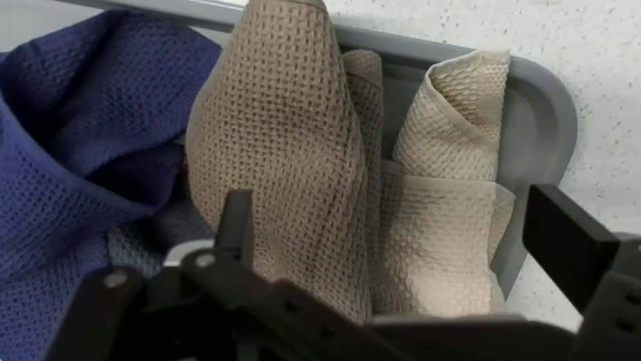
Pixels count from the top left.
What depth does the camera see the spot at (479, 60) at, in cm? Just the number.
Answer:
30.2
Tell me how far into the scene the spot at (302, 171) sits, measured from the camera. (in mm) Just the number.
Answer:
257
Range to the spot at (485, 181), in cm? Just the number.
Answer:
32.6
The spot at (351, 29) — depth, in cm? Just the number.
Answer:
30.0
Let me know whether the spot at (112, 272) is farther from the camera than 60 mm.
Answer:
Yes.
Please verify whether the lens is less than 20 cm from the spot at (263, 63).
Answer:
No.
